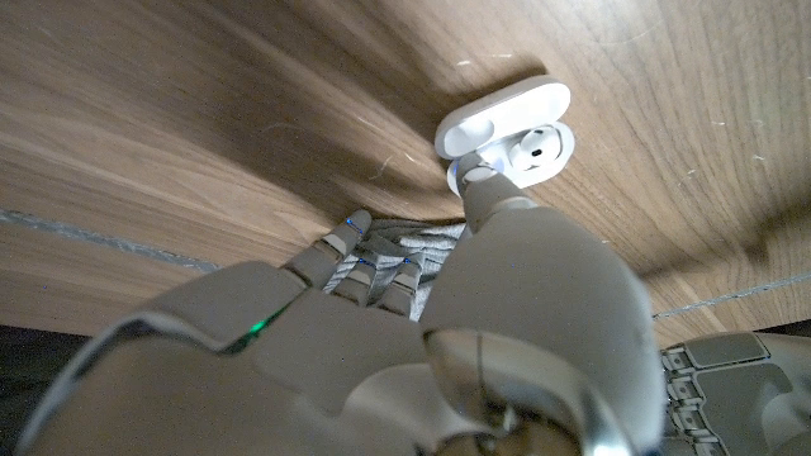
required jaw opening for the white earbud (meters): 0.017
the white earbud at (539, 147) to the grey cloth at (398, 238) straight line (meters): 0.094
